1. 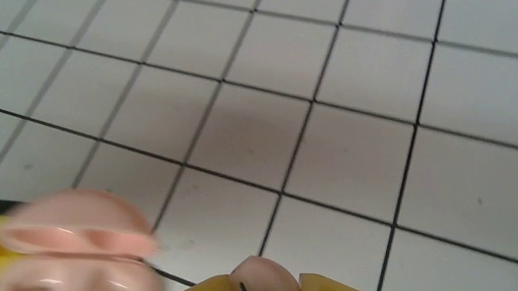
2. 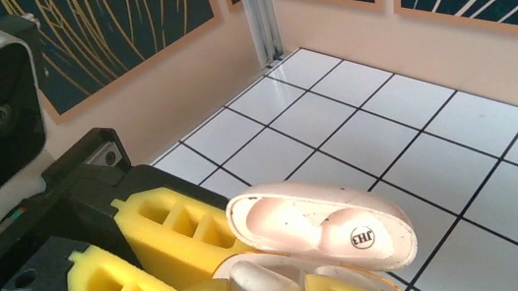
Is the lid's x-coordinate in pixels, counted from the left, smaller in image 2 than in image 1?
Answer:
no
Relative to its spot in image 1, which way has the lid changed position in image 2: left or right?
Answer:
right
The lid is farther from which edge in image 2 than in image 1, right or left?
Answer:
left
